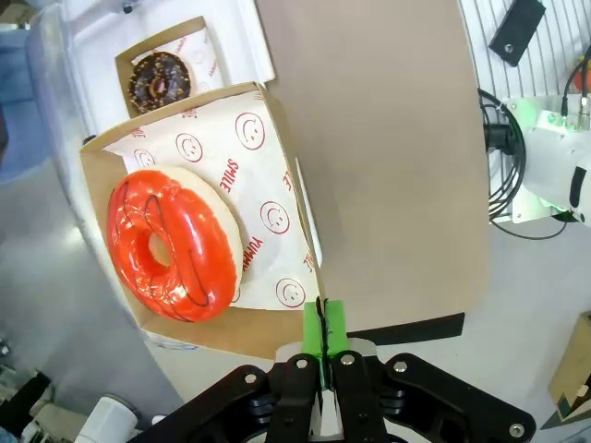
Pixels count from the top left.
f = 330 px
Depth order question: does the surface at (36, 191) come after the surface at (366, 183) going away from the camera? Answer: Yep.
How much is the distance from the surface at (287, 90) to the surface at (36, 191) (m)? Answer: 1.510 m.
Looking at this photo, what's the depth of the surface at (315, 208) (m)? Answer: 0.456 m.
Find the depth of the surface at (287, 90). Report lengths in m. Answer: 0.398 m.
